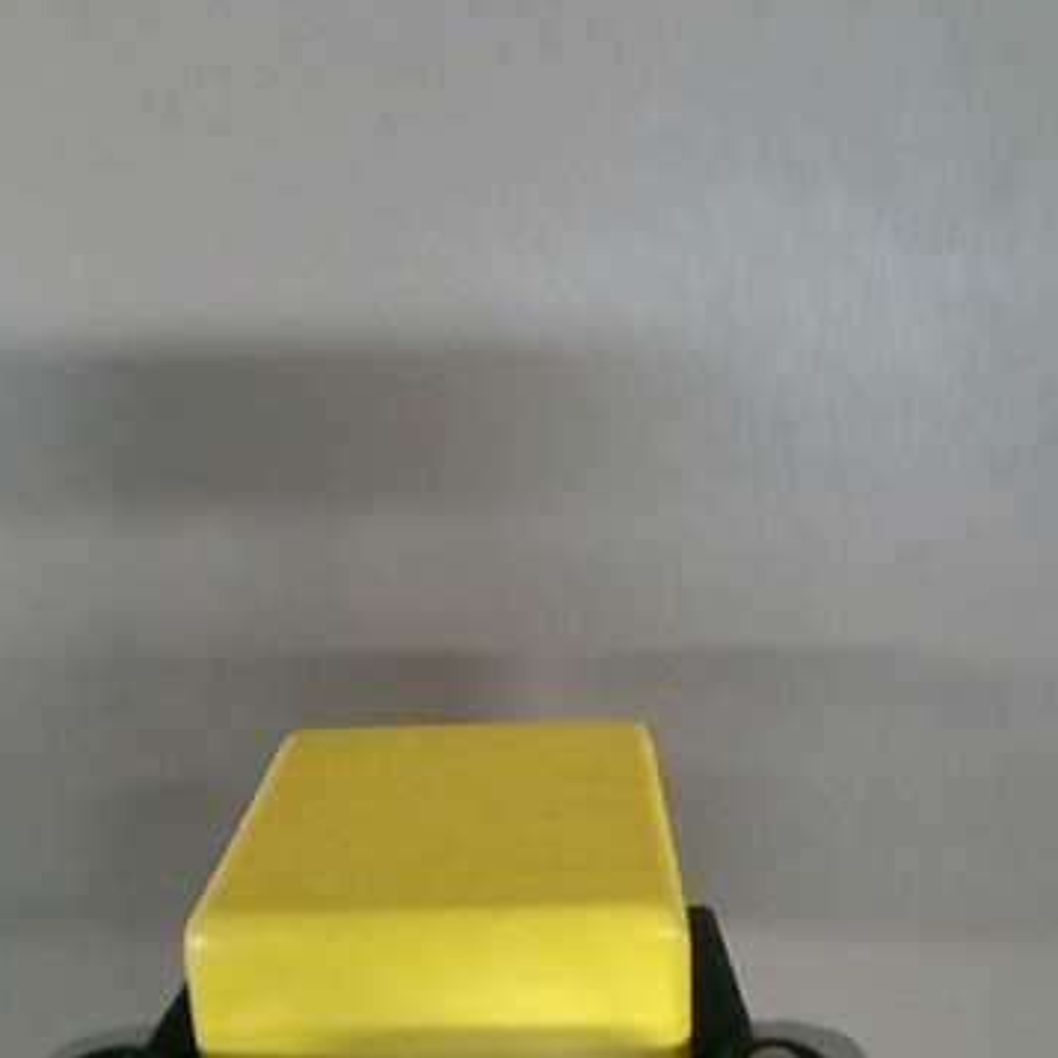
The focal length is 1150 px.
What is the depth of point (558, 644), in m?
0.213
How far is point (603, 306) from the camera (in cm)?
20.3
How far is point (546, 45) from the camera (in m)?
0.196
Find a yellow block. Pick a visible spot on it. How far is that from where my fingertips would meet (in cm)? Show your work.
Where the fingertips would meet: pixel (471, 961), depth ~ 16.4 cm
Yellow block: pixel (437, 946), depth ~ 11.7 cm
Forward = object depth - fingertip depth = 11.7 - 16.4 = -4.7 cm
Right of the fingertips ~ 0.0 cm
Down from the fingertips ~ -1.9 cm
Straight-line distance = sqrt(forward**2 + right**2 + down**2) = sqrt((-4.7)**2 + 0.0**2 + (-1.9)**2) = 5.1 cm
